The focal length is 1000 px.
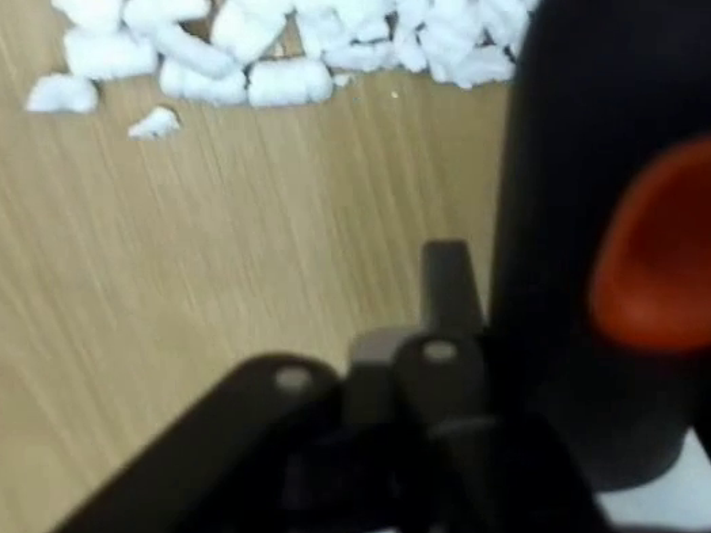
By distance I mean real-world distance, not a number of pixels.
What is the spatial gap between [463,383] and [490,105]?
259 mm

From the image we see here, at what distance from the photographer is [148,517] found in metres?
0.097

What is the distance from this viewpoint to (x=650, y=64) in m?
0.080

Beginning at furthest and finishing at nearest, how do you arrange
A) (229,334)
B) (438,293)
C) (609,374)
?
(229,334) > (438,293) > (609,374)

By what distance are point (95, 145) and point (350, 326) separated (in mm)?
127

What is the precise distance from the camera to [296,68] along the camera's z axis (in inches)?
13.87

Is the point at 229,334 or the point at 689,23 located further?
the point at 229,334

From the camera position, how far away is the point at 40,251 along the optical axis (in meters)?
0.397

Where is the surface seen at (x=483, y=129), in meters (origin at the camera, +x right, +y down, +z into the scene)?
(0.048, -0.052, 0.371)

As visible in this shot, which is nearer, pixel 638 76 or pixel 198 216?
pixel 638 76

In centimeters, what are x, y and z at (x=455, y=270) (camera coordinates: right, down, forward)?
(1.5, 0.1, 15.4)

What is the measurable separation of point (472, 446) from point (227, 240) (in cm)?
30.3

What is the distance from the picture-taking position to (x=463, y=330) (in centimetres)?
13.4

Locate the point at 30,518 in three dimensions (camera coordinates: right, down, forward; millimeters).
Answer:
(-151, 117, 478)

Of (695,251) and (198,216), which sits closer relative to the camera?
(695,251)

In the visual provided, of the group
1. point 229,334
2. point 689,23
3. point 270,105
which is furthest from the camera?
point 229,334

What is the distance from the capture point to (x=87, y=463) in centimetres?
45.9

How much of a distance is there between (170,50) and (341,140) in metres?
0.071

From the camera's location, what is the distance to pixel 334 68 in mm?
356

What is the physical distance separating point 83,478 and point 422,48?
0.255 metres

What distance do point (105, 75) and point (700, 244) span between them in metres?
0.291

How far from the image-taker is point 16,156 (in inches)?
14.73

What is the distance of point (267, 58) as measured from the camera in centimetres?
35.4
